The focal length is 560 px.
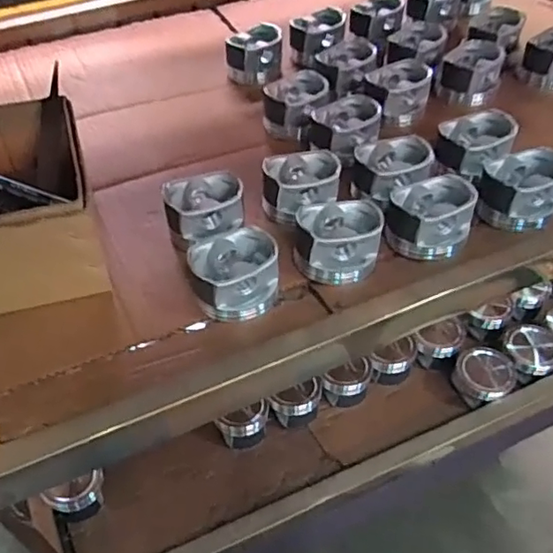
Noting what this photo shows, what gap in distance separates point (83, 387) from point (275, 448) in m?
0.35

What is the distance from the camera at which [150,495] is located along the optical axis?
0.69 m

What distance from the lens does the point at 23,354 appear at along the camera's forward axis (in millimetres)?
460

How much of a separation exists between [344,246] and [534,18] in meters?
0.65

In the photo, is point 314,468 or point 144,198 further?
point 314,468

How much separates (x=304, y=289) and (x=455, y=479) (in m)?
0.81

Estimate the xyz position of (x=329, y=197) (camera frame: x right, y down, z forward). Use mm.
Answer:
(51, -75, 574)

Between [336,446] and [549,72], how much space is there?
1.766 feet

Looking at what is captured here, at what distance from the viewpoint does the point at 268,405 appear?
73.6 centimetres

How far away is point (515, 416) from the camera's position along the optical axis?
0.76 m

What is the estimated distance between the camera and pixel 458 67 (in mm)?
720

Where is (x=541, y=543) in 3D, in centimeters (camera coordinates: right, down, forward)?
(52.7, 53.4, 109.6)

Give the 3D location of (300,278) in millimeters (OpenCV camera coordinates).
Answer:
(21, 4, 520)

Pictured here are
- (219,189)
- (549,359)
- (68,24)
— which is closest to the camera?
(219,189)

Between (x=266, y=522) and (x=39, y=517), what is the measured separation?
0.887ft

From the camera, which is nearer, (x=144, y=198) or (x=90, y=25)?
(x=144, y=198)

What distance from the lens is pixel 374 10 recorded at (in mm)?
843

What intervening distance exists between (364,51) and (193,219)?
372 mm

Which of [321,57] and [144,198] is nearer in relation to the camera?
[144,198]

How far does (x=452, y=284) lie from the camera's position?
46.4 centimetres

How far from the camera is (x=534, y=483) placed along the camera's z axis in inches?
50.42

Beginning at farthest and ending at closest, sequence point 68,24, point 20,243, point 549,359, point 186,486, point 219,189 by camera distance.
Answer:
1. point 68,24
2. point 549,359
3. point 186,486
4. point 219,189
5. point 20,243

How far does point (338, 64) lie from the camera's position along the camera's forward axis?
2.403ft
